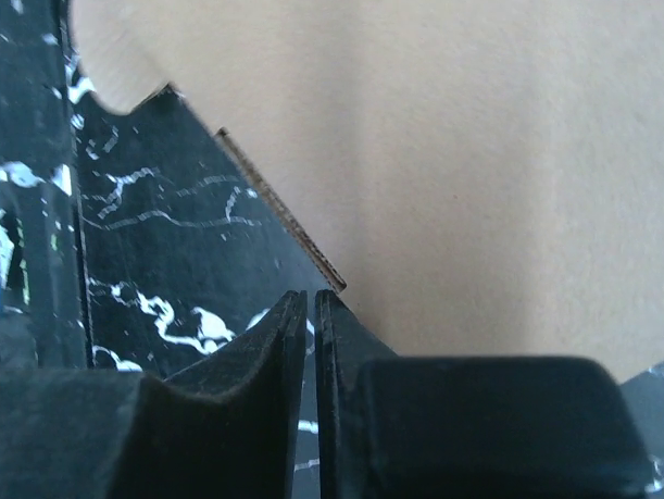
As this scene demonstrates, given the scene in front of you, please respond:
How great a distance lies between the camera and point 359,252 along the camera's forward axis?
186mm

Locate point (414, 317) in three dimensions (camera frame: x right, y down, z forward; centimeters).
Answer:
(3.5, 2.9, 18.0)

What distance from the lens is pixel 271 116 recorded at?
188 millimetres

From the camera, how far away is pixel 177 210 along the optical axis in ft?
0.684

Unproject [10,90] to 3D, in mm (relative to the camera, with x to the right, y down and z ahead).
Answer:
(-178, -88, 235)

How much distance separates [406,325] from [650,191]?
0.331 feet

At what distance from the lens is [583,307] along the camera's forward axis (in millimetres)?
160

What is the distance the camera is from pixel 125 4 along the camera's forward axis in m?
0.201

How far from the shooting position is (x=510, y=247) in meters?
0.167

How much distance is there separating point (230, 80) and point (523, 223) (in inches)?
5.41

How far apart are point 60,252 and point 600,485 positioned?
10.72 inches

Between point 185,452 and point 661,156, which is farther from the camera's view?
point 661,156

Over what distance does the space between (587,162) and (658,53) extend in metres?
0.039

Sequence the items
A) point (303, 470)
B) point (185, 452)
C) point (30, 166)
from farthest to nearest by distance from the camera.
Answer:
point (30, 166)
point (303, 470)
point (185, 452)

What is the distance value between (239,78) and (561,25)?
128 millimetres

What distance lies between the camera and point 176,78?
19.8 cm

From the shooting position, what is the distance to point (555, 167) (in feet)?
0.515

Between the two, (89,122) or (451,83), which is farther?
(89,122)

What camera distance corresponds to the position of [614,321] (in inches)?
6.20

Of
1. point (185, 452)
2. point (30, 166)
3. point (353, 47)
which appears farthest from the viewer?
point (30, 166)

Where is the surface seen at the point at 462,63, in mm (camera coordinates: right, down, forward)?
(50, -71, 163)

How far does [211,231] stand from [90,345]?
10.7cm
